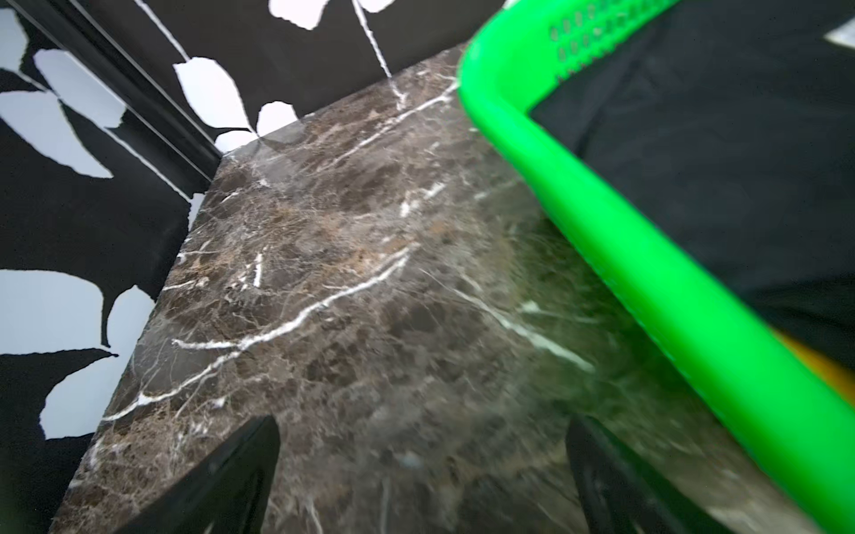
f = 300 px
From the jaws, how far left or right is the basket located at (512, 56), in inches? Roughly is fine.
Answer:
2 inches right.
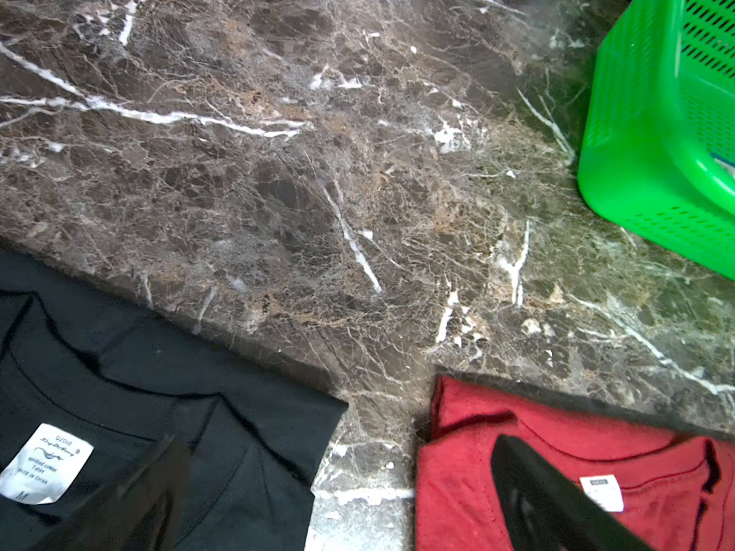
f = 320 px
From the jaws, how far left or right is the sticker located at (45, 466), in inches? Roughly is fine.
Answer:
6 inches left.
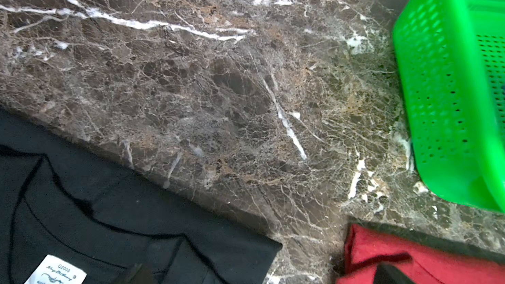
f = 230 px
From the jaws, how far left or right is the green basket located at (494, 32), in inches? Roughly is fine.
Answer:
11 inches right.
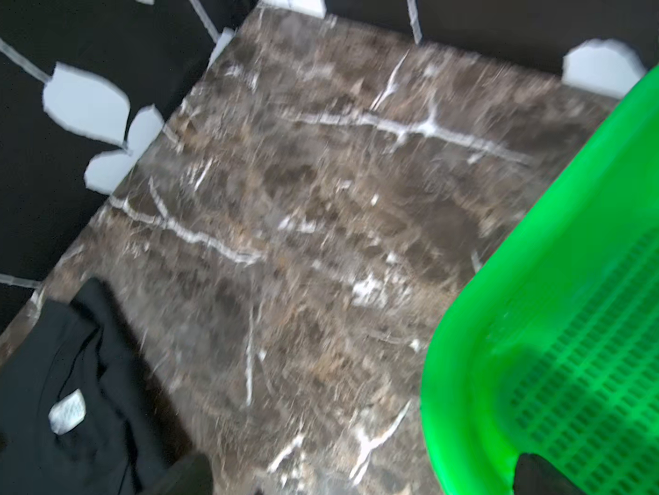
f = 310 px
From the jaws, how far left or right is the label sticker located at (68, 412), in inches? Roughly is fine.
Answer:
12 inches left.
